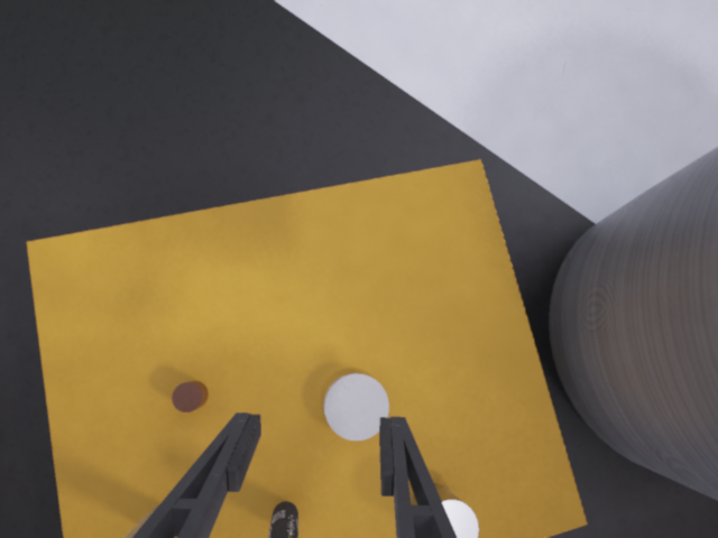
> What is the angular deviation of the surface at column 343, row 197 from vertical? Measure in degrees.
About 90 degrees.
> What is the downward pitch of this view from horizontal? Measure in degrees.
About 77 degrees.
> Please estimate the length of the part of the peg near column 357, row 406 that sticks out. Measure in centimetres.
About 0.8 cm.
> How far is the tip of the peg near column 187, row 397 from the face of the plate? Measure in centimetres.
About 1.0 cm.
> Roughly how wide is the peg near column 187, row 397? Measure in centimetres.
About 1.0 cm.
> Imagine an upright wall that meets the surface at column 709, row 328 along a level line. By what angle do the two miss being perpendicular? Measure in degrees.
About 87 degrees.
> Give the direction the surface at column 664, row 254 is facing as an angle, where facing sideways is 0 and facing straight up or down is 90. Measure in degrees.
About 3 degrees.
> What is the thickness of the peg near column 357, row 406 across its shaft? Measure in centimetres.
About 2.2 cm.
